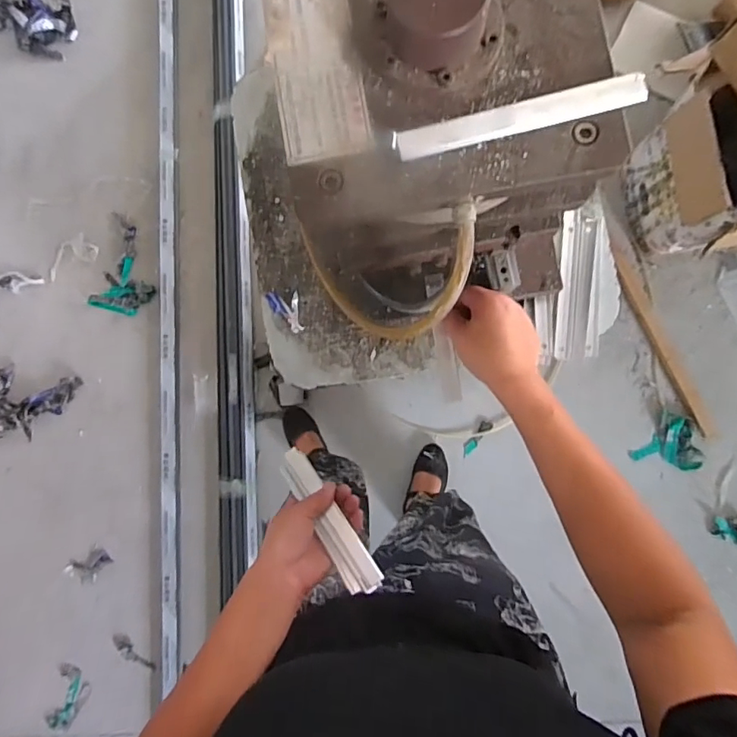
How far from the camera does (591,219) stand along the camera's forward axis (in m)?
0.594

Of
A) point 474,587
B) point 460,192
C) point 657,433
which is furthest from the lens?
point 657,433

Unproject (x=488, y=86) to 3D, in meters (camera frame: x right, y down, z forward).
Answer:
(0.080, -0.189, 0.336)

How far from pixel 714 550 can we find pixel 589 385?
1.794ft

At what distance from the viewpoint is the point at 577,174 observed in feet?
1.073

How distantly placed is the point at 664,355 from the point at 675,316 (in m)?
0.120

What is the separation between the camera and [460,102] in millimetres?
335

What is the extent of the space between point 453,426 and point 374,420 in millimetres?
245

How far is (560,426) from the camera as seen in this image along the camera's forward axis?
425mm

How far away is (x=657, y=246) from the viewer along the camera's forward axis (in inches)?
55.31

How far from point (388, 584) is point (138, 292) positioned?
1.295 m

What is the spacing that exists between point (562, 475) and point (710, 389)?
124.8 centimetres

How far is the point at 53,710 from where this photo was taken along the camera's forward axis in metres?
1.478

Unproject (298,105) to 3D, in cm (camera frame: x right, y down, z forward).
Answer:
(-4.8, -18.0, 34.1)

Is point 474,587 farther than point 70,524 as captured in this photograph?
No

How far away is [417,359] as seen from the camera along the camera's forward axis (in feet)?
1.960

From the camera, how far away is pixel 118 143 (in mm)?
1579

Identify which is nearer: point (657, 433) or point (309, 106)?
point (309, 106)

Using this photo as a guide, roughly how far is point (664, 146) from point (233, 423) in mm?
1356

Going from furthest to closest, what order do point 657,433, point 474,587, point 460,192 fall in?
1. point 657,433
2. point 474,587
3. point 460,192

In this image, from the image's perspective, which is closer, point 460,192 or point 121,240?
point 460,192

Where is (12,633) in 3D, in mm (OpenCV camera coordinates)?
(-1076, 799, 1512)

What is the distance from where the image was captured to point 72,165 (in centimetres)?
156.7
